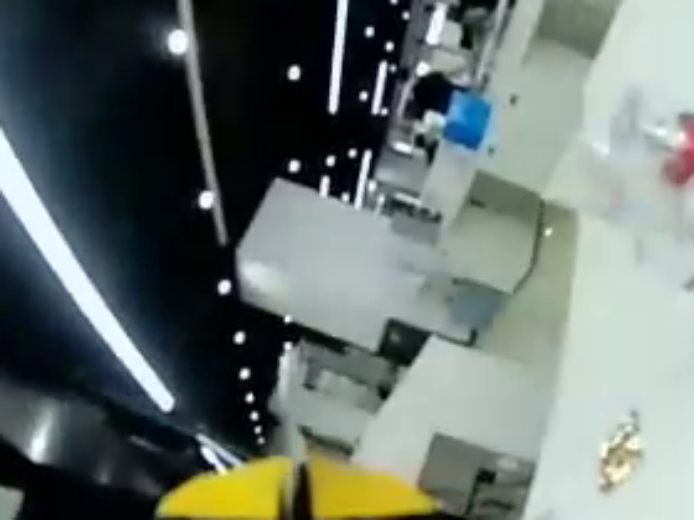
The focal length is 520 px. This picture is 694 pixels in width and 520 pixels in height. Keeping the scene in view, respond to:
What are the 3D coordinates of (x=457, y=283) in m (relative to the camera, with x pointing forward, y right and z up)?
(4.337, 0.936, -0.203)

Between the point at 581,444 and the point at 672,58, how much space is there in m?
0.475

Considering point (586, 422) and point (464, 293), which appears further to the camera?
point (464, 293)

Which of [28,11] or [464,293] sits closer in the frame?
[28,11]

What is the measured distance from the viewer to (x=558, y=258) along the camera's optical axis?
315.8 centimetres

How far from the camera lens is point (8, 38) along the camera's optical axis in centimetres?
185.0

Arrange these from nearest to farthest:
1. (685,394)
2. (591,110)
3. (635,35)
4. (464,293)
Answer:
(685,394)
(635,35)
(591,110)
(464,293)

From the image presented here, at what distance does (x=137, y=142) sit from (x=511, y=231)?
2720 millimetres

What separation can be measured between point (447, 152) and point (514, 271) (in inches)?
41.01

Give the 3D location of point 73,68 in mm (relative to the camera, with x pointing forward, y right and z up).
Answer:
(2319, -1426, 1007)

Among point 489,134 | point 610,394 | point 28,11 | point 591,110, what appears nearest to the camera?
point 610,394

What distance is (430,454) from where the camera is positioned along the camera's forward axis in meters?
1.946

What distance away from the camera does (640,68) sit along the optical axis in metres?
0.644

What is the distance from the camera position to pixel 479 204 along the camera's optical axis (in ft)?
12.699

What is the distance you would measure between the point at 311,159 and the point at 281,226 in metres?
0.962

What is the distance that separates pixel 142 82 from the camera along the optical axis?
9.467ft

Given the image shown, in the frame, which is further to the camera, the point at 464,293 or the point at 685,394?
the point at 464,293

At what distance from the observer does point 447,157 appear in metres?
3.349

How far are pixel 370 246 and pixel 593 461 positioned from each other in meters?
4.441

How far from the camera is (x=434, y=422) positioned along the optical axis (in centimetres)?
199.0

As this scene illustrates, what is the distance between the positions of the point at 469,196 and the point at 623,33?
3.114 m

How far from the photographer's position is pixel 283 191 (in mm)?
5228

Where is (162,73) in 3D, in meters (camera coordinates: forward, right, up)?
(3.005, -1.163, 1.193)
